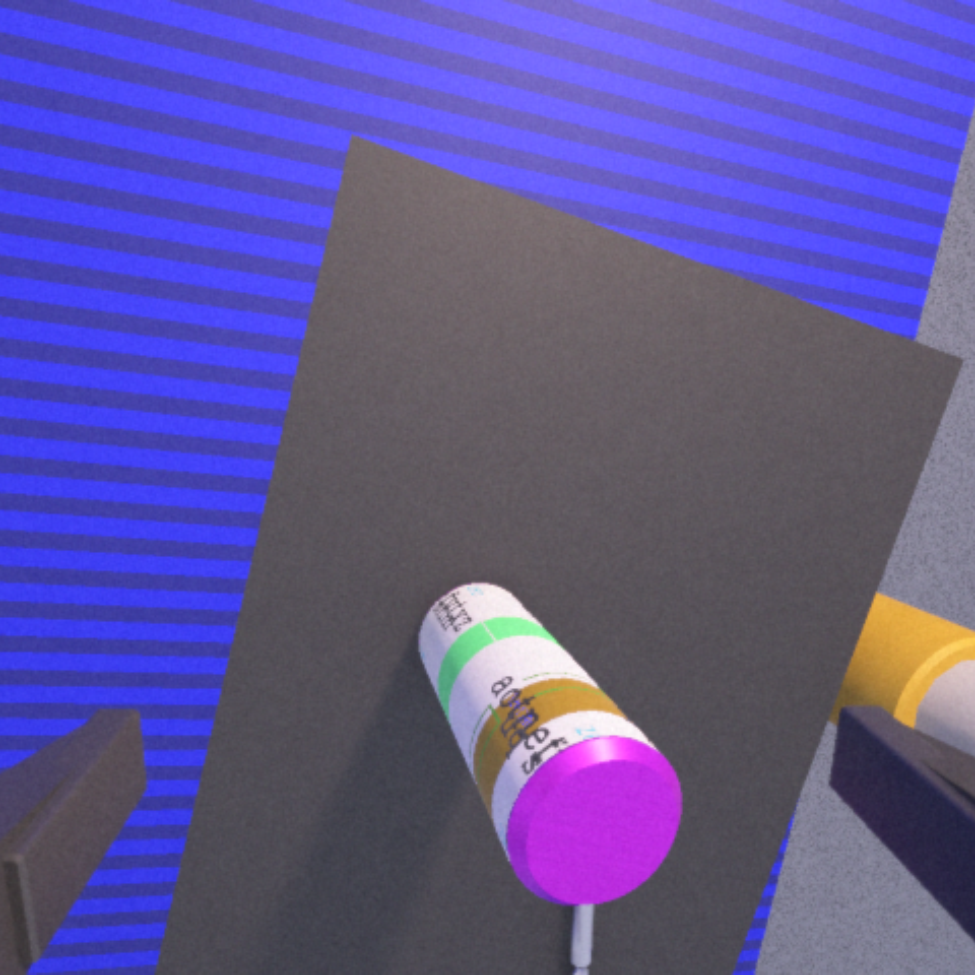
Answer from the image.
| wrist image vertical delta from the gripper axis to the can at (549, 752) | Down 4.9 cm. |
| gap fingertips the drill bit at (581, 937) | 32.2 cm. |
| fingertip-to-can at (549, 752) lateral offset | Right 2.4 cm. |
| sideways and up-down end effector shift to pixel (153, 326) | Left 11.6 cm and up 6.8 cm. |
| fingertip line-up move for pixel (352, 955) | Left 4.7 cm and down 24.2 cm. |
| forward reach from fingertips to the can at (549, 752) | 7.0 cm. |
